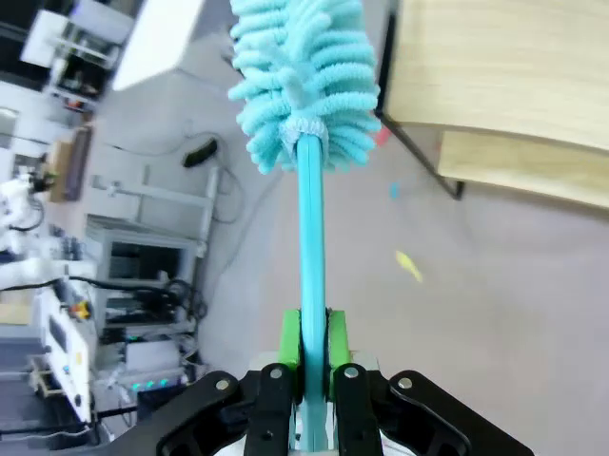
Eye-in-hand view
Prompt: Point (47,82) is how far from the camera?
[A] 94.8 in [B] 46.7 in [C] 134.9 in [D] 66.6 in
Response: C

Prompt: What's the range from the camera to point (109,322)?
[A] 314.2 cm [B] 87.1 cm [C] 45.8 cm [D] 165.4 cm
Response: D

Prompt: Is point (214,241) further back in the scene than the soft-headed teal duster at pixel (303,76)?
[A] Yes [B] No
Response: A

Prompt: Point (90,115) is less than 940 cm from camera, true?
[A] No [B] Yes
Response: B

